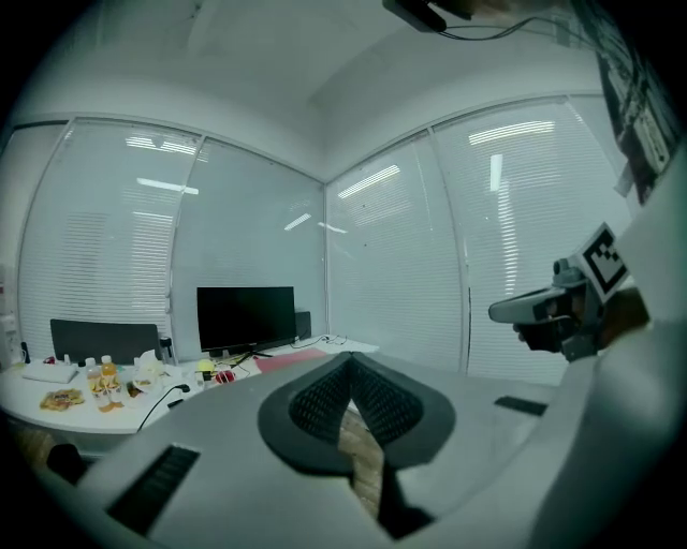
- Of pixel <315, 198> and pixel <219, 252>, which sits deeper in the scene?
- Given pixel <315, 198> and pixel <219, 252>, the farther one from the lens is pixel <315, 198>.
- Which is at less depth: pixel <394, 210> or pixel <332, 297>?
- Between pixel <394, 210> and pixel <332, 297>, the one that comes first in depth is pixel <394, 210>.
- I need to know if pixel <479, 188> is closer than 370 mm to the camera.
- No
- does pixel <210, 228> sit further than 500 mm away from the lens
- Yes
- Find the depth of pixel <461, 316>.
- As far as I can tell, pixel <461, 316> is 808 mm from the camera.
